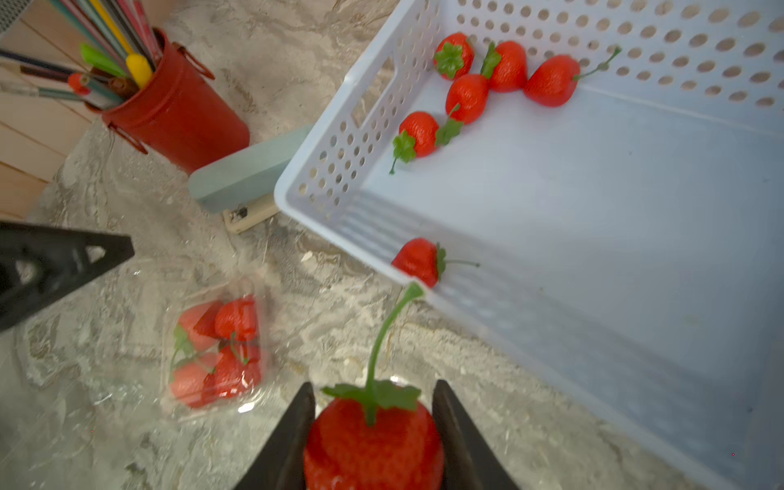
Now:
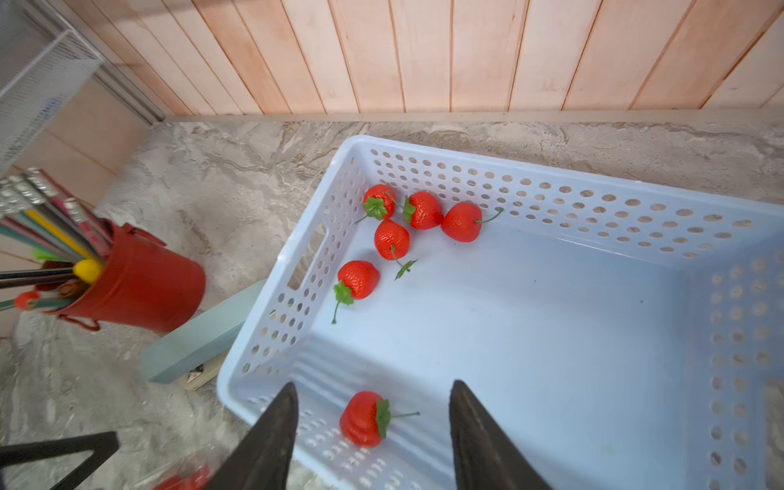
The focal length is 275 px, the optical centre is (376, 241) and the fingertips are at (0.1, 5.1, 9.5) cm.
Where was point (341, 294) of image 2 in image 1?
[401, 147]
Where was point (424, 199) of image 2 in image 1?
[510, 51]
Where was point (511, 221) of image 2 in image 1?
[612, 88]
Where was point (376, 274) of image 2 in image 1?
[440, 136]
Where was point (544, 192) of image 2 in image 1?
[667, 46]
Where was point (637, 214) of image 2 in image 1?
out of view
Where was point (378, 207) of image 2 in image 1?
[453, 59]
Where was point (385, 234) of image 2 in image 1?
[459, 87]
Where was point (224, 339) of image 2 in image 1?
[275, 172]
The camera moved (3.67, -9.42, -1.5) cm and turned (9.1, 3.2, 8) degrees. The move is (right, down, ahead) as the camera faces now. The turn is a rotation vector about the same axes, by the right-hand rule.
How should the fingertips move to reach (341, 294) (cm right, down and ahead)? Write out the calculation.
Match in image 1: (401, 147)
Lens distortion: small, but non-square pixels can throw off triangulation
Depth ≈ 28.1 cm
Right of the camera ≈ -3.6 cm
Down from the camera ≈ 5.0 cm
Offset = (right, down, depth) - fingertips = (-3.6, 5.0, 28.1) - (0.1, 5.1, 9.5) = (-3.7, -0.1, 18.6) cm
Between the fingers? no
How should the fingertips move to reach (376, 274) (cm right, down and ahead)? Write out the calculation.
Match in image 1: (440, 136)
Lens distortion: small, but non-square pixels can throw off triangulation
Depth ≈ 28.6 cm
Right of the camera ≈ 0.0 cm
Down from the camera ≈ 3.2 cm
Offset = (right, down, depth) - fingertips = (0.0, 3.2, 28.6) - (0.1, 5.1, 9.5) = (-0.1, -1.9, 19.1) cm
Between the fingers? no
